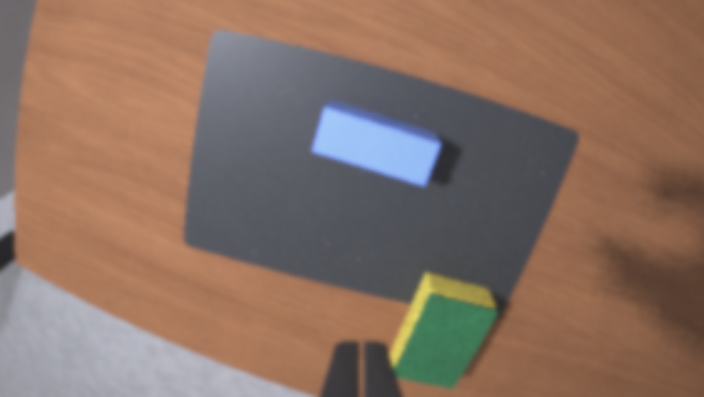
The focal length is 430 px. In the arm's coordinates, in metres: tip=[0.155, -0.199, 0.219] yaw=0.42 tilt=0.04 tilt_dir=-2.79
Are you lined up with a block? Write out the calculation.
Block: pixel (378, 143)
Going straight down, the gripper lands at: (375, 124)
Error right in the image ≈ 0.002 m
Error up in the image ≈ -0.014 m
Image right, in the arm's axes = (cos(yaw), sin(yaw)) = (cos(0.42), sin(0.42)) = (0.913, 0.408)
Image up, in the arm's axes = (-sin(yaw), cos(yaw)) = (-0.408, 0.913)
Move = error right · image right + error up · image up = 0.002 · (0.913, 0.408) + (-0.014) · (-0.408, 0.913) = (0.008, -0.012) m
New position = tip + move = (0.155, -0.199) + (0.008, -0.012) = (0.163, -0.211) m
Length of the move = √(0.008² + (-0.012)²) = 0.014 m
Lined up (within 0.02 m)? 0.014 < 0.02, so yes
